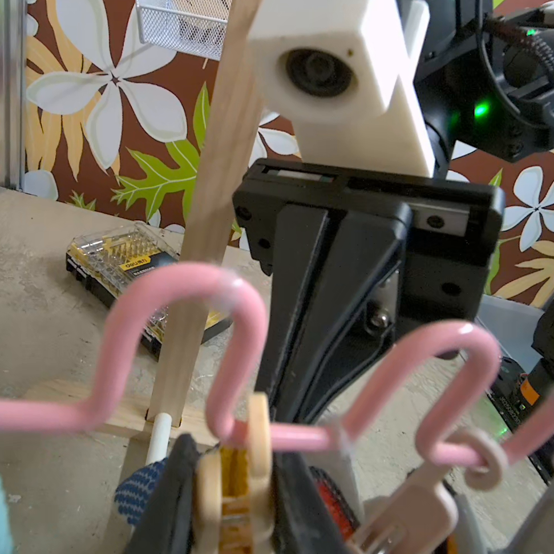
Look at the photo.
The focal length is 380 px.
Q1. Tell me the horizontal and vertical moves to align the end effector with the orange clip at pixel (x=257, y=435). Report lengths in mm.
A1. 4 mm right and 23 mm up should do it.

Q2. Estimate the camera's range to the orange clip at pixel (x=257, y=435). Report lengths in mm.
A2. About 73 mm.

